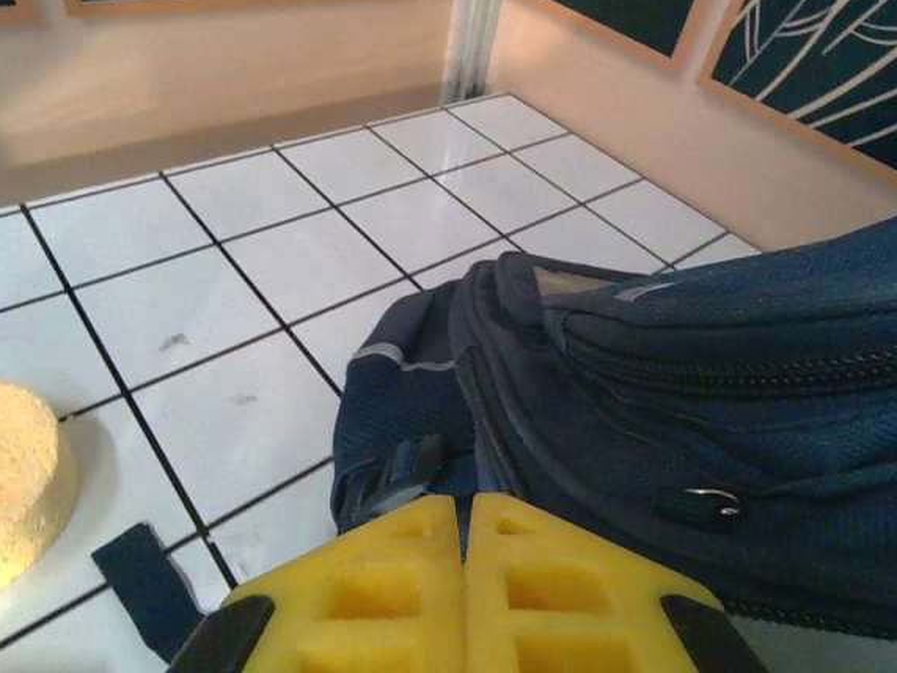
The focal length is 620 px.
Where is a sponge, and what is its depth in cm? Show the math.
Location: (10, 459)
Endpoints: (11, 384), (11, 579)
Size in pixels = 579 - 384 = 195 px
Physical size ~ 8.9 cm
Depth = focal length * physical size / size in pixels = 620 * 8.9 / 195 = 28.3 cm
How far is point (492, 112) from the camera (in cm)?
67.8
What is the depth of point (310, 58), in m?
0.615
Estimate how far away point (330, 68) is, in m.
0.635
